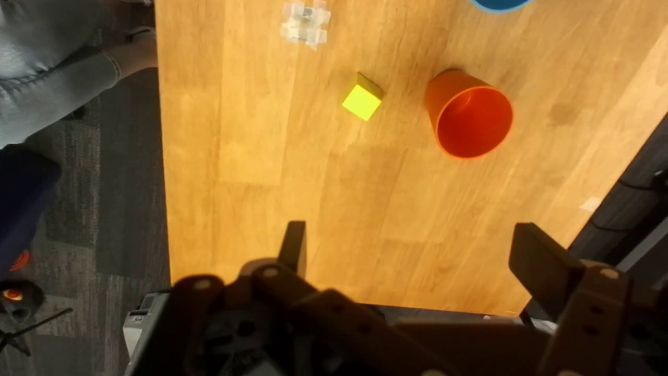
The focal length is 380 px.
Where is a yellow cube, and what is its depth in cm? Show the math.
Position in the image: (365, 97)
Edge pixels: (353, 113), (372, 82)
Span in the image = √((372 - 353)² + (113 - 82)²) = 36 px
Real span ≈ 3.9 cm
Distance from the camera = focal length · real span / span in the image = 380 · 3.9 / 36 = 41.2 cm
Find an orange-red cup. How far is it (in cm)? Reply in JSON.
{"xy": [469, 108], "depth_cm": 43.5}
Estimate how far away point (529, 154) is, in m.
0.491
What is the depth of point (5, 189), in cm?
112.6
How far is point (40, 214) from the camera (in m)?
1.319
